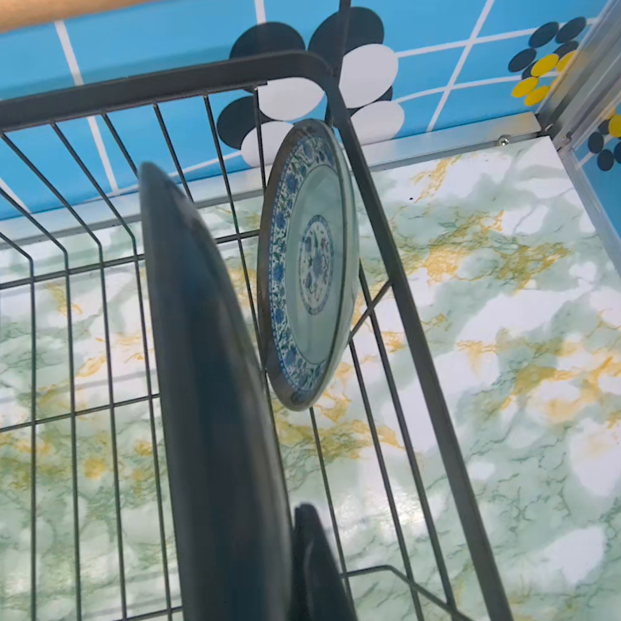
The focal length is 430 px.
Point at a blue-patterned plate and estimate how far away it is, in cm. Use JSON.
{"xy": [310, 234], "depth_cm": 25.2}
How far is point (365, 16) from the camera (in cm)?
29.2
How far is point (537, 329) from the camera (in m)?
0.314
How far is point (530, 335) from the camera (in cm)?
31.3
